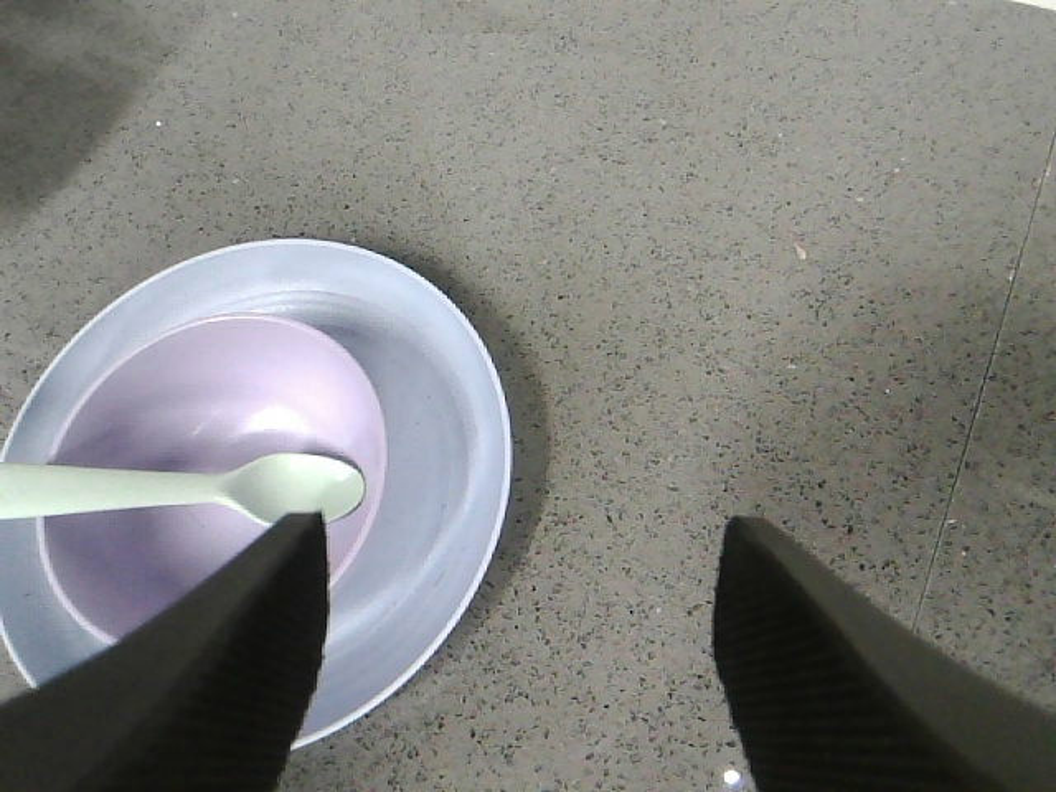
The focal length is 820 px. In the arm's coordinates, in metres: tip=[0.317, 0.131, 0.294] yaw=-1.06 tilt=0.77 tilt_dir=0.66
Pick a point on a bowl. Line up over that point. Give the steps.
Bowl: at (225, 391)
Spot straight below the gripper: (593, 660)
Gap right in the image ≈ -0.159 m
Gap up in the image ≈ 0.110 m
Image right, in the arm's axes = (cos(yaw), sin(yaw)) = (cos(-1.06), sin(-1.06)) = (0.489, -0.872)
Image up, in the arm's axes = (-sin(yaw), cos(yaw)) = (0.872, 0.489)
Move = gap right · image right + gap up · image up = -0.159 · (0.489, -0.872) + 0.110 · (0.872, 0.489) = (0.018, 0.192) m
Target = tip + move = (0.317, 0.131) + (0.018, 0.192) = (0.335, 0.323) m
Length of the move = √(0.018² + 0.192²) = 0.193 m
Already lined up (within 0.02 m)? 0.193 ≥ 0.02, so no
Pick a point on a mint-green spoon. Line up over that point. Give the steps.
Mint-green spoon: at (281, 485)
Spot straight below the gripper: (593, 660)
Gap right in the image ≈ -0.127 m
Gap up in the image ≈ 0.066 m
Image right, in the arm's axes = (cos(yaw), sin(yaw)) = (cos(-1.06), sin(-1.06)) = (0.489, -0.872)
Image up, in the arm's axes = (-sin(yaw), cos(yaw)) = (0.872, 0.489)
Move = gap right · image right + gap up · image up = -0.127 · (0.489, -0.872) + 0.066 · (0.872, 0.489) = (-0.005, 0.143) m
Target = tip + move = (0.317, 0.131) + (-0.005, 0.143) = (0.312, 0.274) m
Length of the move = √((-0.005)² + 0.143²) = 0.143 m
Already lined up (within 0.02 m)? 0.143 ≥ 0.02, so no
